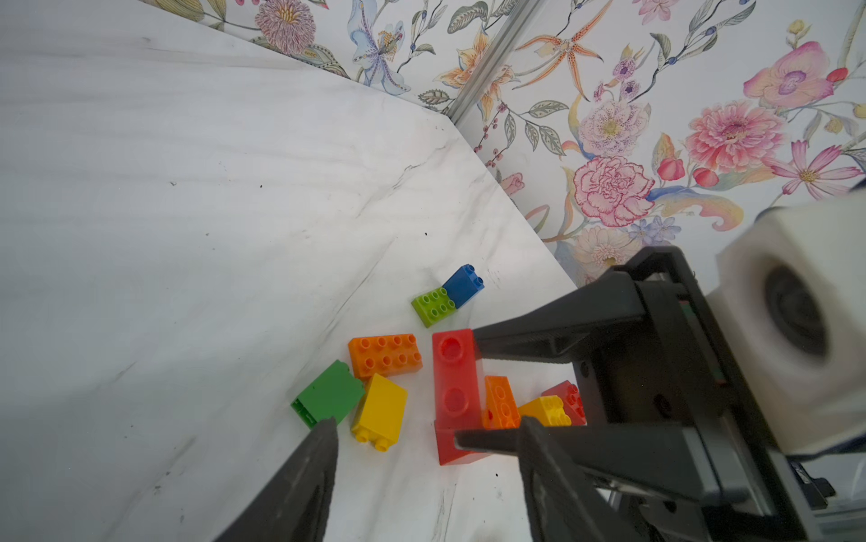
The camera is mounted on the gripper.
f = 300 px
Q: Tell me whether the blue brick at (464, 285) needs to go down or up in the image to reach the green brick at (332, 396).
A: Down
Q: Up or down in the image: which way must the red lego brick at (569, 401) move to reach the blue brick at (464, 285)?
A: Up
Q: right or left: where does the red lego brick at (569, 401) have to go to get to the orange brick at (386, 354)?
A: Left
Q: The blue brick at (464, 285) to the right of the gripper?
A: Yep
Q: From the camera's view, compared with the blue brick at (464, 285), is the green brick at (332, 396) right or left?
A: Left
